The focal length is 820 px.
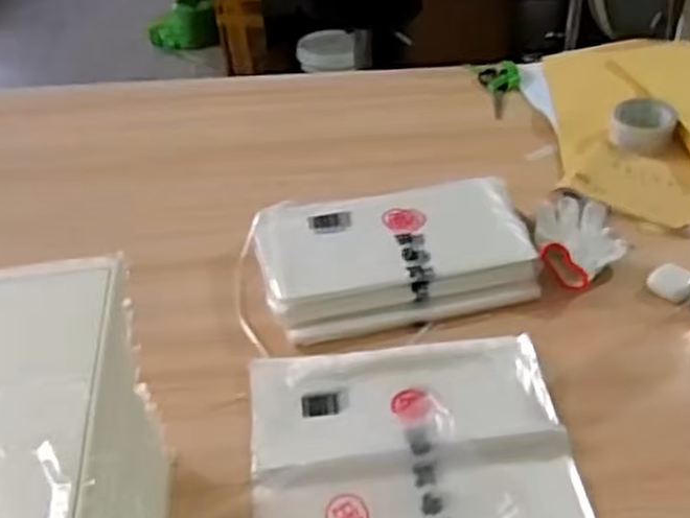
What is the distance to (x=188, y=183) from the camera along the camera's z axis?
119.6cm

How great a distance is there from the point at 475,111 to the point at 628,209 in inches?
13.73

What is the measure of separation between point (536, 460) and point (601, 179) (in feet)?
1.59

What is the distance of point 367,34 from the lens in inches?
98.17

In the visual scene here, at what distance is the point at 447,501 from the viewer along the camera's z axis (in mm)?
713

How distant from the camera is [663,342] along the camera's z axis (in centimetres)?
88.4

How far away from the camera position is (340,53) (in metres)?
2.90

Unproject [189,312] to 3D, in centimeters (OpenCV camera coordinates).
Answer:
(-16.9, 6.0, 91.7)

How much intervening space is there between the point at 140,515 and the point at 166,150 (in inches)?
27.26

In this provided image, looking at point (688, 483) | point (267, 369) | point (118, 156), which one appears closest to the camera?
point (688, 483)

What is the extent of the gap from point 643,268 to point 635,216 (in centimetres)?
11.0

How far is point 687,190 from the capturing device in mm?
1063

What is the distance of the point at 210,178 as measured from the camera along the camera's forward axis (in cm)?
120.9

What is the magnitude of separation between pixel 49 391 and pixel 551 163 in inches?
32.58

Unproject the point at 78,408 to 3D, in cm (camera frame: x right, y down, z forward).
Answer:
(-16.0, 9.1, 50.7)

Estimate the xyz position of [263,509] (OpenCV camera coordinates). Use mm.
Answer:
(-69, 216, 706)

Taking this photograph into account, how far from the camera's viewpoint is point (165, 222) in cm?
114.0

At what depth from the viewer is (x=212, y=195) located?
1187 millimetres

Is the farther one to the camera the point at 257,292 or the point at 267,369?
the point at 257,292

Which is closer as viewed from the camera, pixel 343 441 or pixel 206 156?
pixel 343 441

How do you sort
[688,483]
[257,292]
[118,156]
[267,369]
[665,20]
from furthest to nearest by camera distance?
[665,20] > [118,156] > [257,292] > [267,369] > [688,483]

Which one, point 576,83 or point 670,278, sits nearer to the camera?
point 670,278

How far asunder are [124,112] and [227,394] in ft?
1.97
